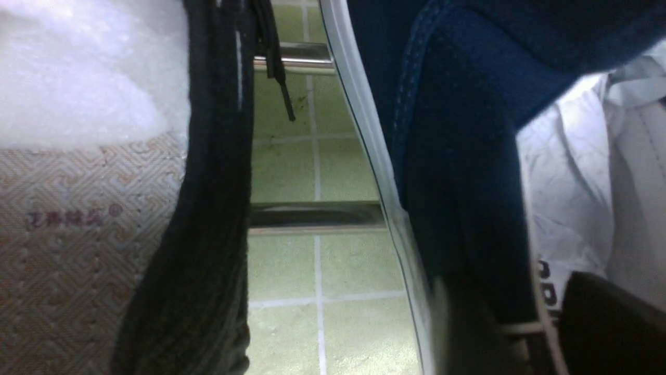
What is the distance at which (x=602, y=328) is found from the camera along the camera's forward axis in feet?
0.324

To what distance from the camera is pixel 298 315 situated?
220 millimetres

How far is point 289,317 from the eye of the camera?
0.218m

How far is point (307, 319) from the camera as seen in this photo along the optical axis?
22.0 cm

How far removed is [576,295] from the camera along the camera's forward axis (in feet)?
0.354

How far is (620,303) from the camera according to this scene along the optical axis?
101mm

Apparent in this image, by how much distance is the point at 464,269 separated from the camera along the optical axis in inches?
3.77

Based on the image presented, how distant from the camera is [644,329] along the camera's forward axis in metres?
0.093
